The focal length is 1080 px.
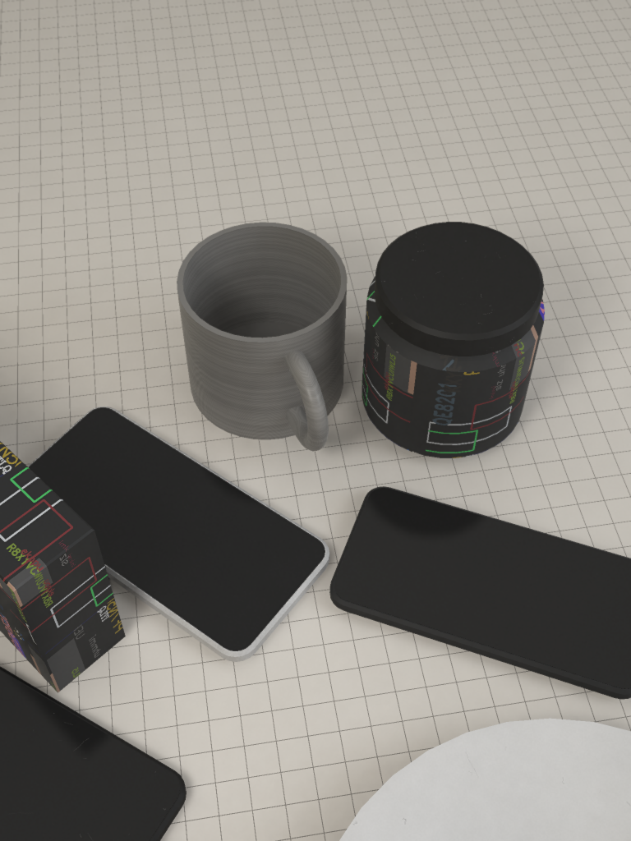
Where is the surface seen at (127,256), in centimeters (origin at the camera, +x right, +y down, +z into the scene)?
(-11.4, -10.0, 65.9)

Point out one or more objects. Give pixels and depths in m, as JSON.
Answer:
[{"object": "jar", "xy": [451, 338], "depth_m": 0.493}]

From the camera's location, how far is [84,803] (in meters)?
0.446

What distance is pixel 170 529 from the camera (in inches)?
20.81

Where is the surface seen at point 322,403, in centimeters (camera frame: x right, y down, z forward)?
(0.3, -0.8, 51.2)

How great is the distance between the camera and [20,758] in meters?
0.458

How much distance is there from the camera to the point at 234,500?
53.9 centimetres

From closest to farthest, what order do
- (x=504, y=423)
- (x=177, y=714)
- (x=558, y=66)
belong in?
1. (x=177, y=714)
2. (x=504, y=423)
3. (x=558, y=66)

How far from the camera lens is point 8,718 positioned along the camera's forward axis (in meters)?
0.469

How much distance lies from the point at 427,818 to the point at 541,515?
0.556 ft

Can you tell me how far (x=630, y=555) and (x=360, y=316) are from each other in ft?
0.674

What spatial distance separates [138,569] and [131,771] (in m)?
0.098

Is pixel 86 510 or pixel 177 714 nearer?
pixel 177 714

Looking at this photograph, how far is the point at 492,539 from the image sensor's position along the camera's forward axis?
1.723ft

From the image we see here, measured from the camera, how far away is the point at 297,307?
0.606 metres

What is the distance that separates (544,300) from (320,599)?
0.238m

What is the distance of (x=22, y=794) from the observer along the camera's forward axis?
0.448 m

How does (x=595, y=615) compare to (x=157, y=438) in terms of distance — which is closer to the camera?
(x=595, y=615)
